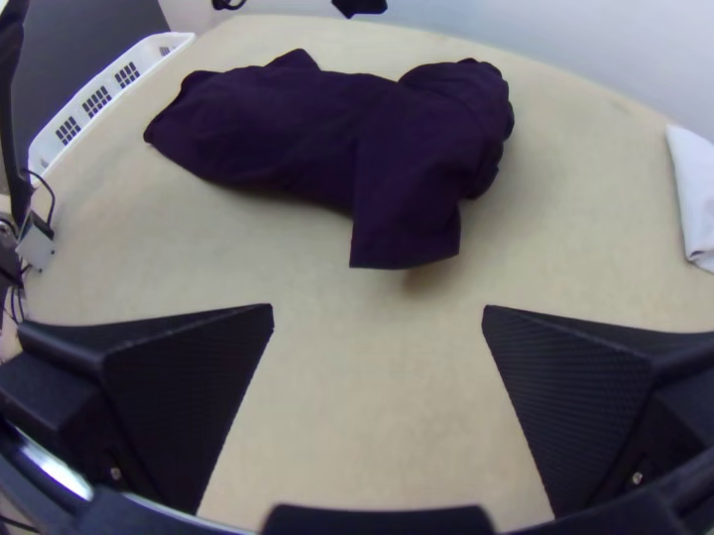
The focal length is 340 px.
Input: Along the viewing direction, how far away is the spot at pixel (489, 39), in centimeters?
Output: 50.5 cm
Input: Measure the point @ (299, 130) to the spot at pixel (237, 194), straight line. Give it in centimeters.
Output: 9.6 cm
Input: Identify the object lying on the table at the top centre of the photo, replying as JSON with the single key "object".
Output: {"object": "dark purple cloth"}
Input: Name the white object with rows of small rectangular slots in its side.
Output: a plastic basket
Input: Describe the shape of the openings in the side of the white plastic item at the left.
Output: small rectangles
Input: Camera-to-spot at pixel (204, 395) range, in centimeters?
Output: 7.2 cm
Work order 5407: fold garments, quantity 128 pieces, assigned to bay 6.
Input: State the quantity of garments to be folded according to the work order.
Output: The work order calls for 128 pieces to be folded.
